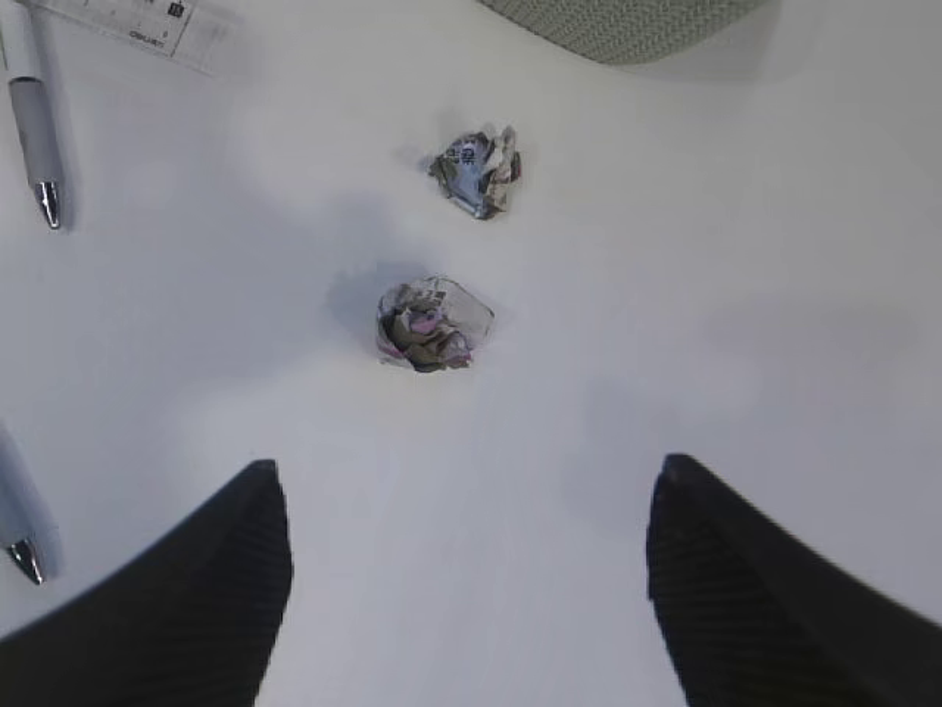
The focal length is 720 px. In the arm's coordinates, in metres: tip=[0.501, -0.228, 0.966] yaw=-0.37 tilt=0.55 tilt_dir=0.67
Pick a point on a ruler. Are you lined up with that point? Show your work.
Ruler: pixel (184, 30)
Where the gripper would land: (326, 406)
Gap right in the picture ≈ -0.054 m
Gap up in the picture ≈ 0.154 m
Picture right, in the arm's axes = (cos(yaw), sin(yaw)) = (cos(-0.37), sin(-0.37)) = (0.932, -0.362)
Picture up, in the arm's axes = (-sin(yaw), cos(yaw)) = (0.362, 0.932)
Move = gap right * picture right + gap up * picture up = -0.054 * (0.932, -0.362) + 0.154 * (0.362, 0.932) = (0.005, 0.163) m
New position = tip + move = (0.501, -0.228) + (0.005, 0.163) = (0.506, -0.065) m
Distance to move = sqrt(0.005^2 + 0.163^2) = 0.163 m
Lined up (within 0.02 m)? 0.163 >= 0.02, so no
